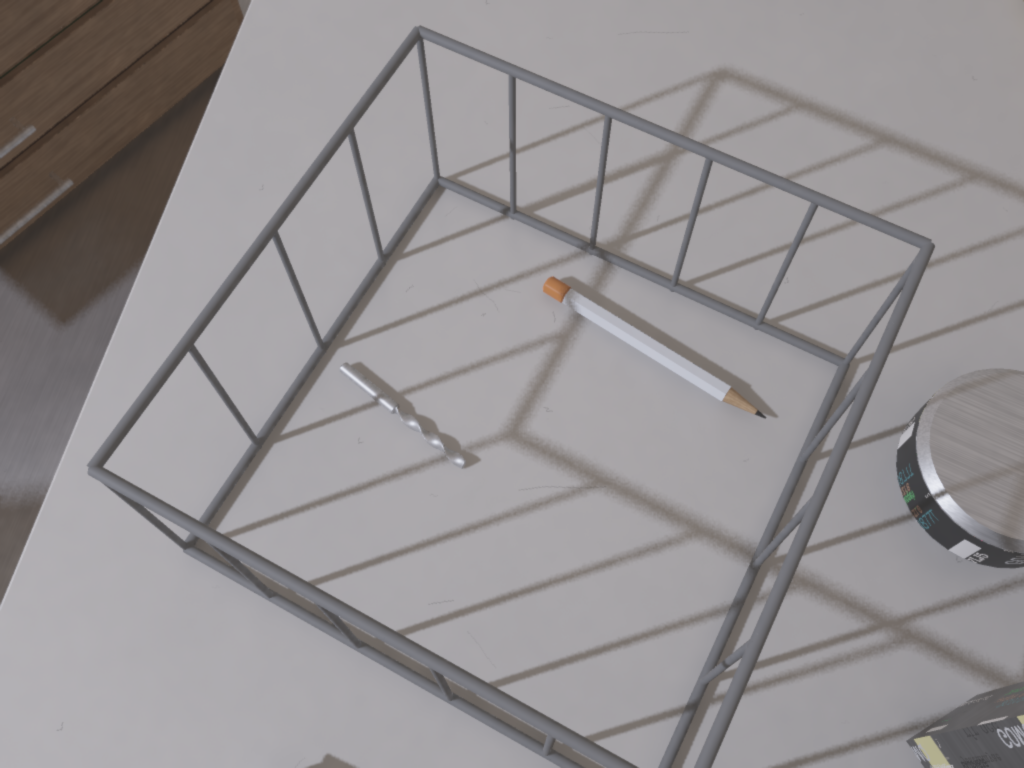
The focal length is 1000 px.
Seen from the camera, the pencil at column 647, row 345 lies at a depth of 48 centimeters.
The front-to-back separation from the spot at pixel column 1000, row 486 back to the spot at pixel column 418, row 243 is 9 centimeters.
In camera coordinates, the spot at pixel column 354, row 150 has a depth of 42 centimeters.
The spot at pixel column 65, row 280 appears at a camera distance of 142 centimeters.
